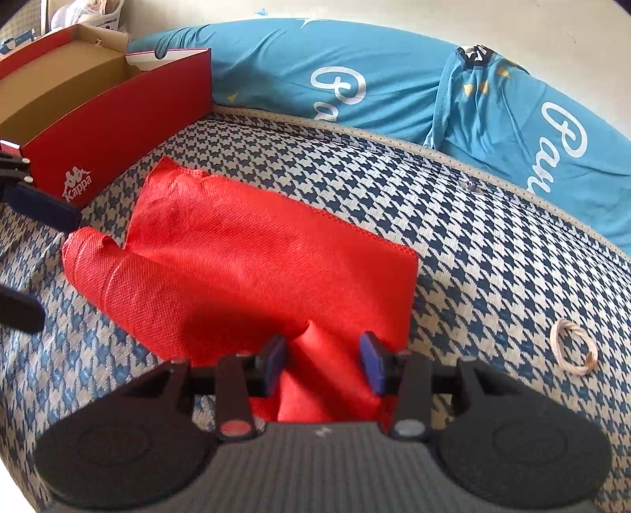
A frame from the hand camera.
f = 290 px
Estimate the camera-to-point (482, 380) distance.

It's roughly 7.3 cm from the lens.

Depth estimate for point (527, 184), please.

Around 30.6 cm.

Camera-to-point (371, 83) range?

Somewhere near 32.9 cm.

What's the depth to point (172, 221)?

Estimated at 19.7 cm.

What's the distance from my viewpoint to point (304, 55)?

Its depth is about 33.9 cm.

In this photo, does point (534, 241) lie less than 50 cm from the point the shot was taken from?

Yes.

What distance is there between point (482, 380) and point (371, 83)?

approx 38.2 cm

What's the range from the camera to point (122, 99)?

24.2 cm from the camera.

